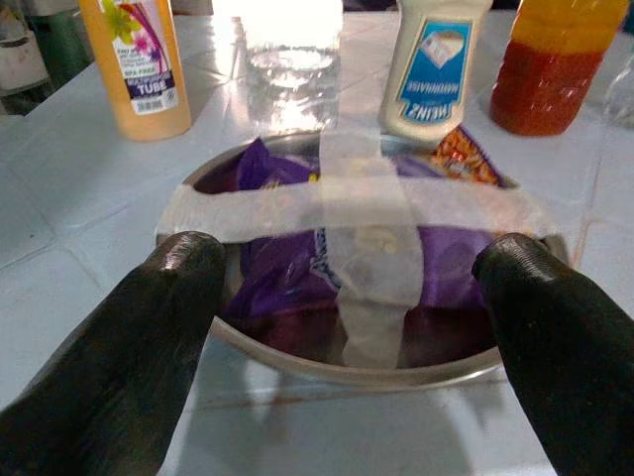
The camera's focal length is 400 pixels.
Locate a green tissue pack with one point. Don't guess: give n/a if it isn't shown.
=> n/a
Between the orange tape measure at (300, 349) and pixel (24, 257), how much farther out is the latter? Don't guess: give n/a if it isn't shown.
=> n/a
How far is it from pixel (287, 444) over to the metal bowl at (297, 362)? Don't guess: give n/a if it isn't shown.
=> ~1.0 in
